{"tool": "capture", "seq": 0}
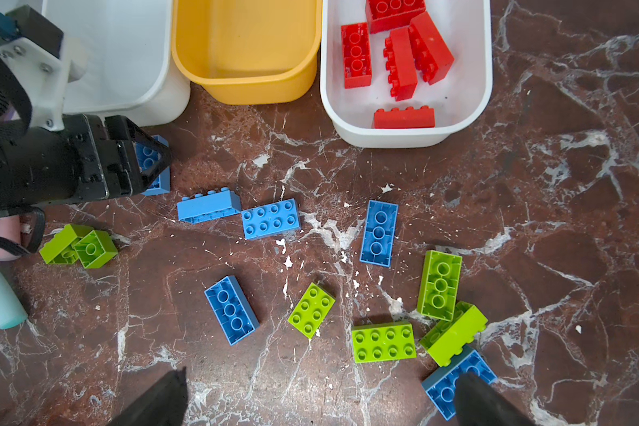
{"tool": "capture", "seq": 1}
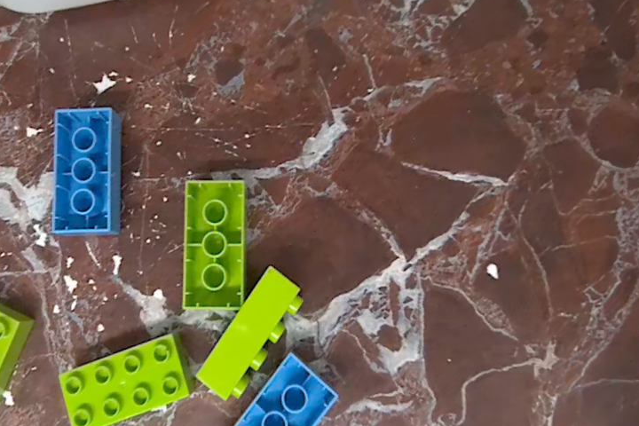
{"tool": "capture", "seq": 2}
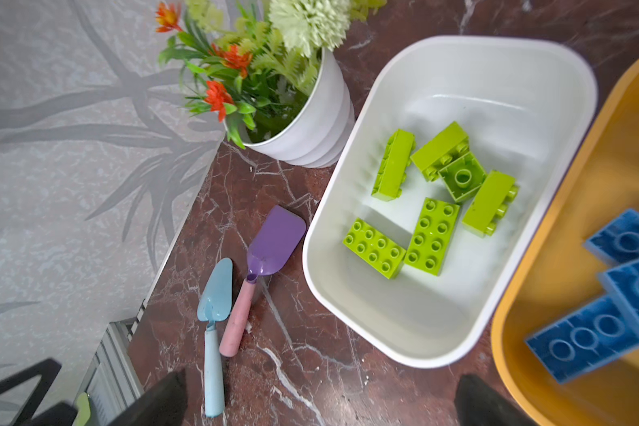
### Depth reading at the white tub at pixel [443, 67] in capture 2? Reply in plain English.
That's 256mm.

